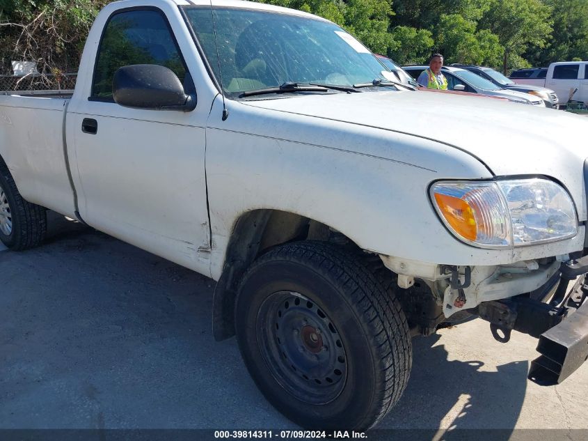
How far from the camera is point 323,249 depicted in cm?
247

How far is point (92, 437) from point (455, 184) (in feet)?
7.00

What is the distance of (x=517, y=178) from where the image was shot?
2.09 m

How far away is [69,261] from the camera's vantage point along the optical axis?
4898 mm

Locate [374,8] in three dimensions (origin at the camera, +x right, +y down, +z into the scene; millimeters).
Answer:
(2601, -6838, 17328)

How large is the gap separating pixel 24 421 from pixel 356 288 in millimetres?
1895

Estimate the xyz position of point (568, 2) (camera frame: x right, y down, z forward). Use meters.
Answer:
(17.34, -13.74, 33.94)

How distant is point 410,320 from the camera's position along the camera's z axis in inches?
106

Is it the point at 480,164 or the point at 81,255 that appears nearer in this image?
the point at 480,164

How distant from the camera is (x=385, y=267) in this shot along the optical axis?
2559 mm

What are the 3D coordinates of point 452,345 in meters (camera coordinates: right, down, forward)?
(1.06, 0.83, 3.60)

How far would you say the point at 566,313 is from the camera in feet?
7.40

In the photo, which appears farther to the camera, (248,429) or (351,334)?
(248,429)

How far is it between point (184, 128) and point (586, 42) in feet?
123

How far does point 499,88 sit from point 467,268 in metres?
13.8

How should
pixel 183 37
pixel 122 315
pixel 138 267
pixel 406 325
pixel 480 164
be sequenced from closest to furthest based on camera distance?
pixel 480 164 < pixel 406 325 < pixel 183 37 < pixel 122 315 < pixel 138 267

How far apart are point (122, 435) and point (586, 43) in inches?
1503

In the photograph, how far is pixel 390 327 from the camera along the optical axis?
2.31 meters

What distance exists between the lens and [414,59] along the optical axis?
64.4ft

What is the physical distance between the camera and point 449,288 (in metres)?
2.22

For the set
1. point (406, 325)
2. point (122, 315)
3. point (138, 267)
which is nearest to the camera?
point (406, 325)

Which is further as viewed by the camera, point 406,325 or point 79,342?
point 79,342

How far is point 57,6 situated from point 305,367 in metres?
8.91
